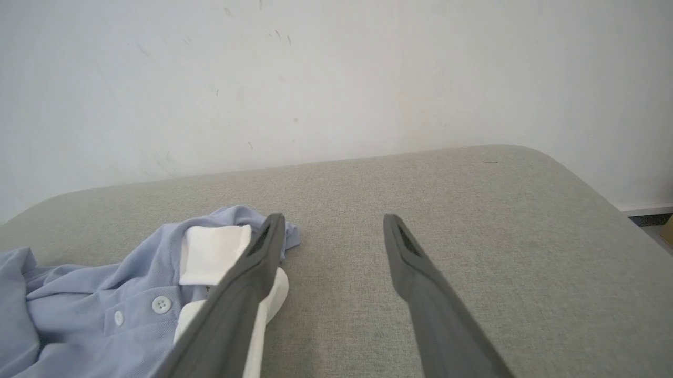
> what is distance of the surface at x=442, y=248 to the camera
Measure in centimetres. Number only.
26.5
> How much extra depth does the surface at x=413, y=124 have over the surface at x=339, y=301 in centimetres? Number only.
32.9
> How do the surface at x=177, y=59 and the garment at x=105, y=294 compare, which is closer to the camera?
garment at x=105, y=294
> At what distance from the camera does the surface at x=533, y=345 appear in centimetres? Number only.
18.5
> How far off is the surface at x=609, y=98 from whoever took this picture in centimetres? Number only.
49.7
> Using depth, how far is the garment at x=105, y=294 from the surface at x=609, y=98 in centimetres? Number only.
85.5
